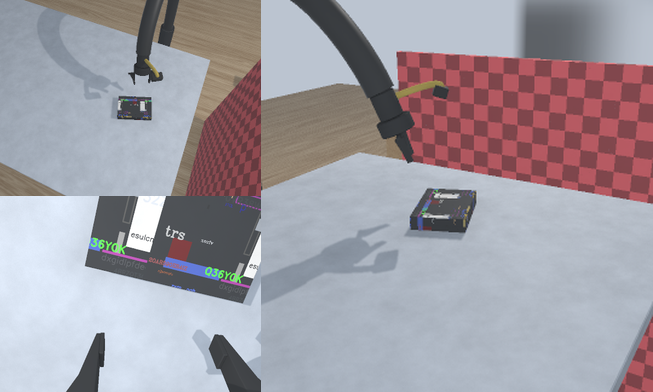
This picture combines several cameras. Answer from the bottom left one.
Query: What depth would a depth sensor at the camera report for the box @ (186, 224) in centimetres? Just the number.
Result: 21.0
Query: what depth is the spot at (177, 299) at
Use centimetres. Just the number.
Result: 26.2
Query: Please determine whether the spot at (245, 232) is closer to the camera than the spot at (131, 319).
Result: Yep
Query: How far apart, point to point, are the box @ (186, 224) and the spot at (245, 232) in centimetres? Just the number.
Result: 5.7
